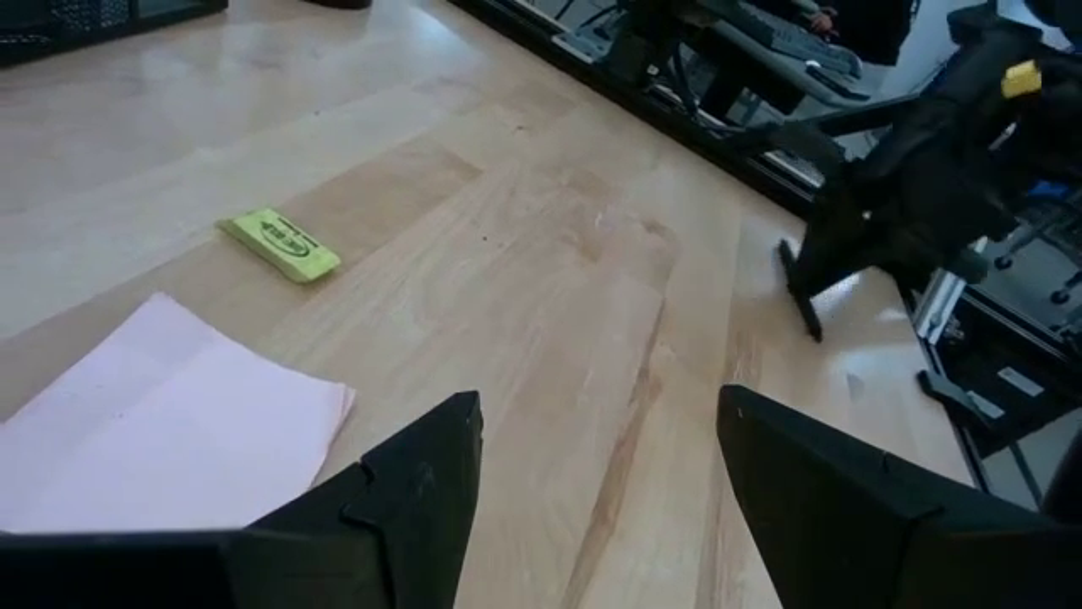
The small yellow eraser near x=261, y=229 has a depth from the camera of 9in.
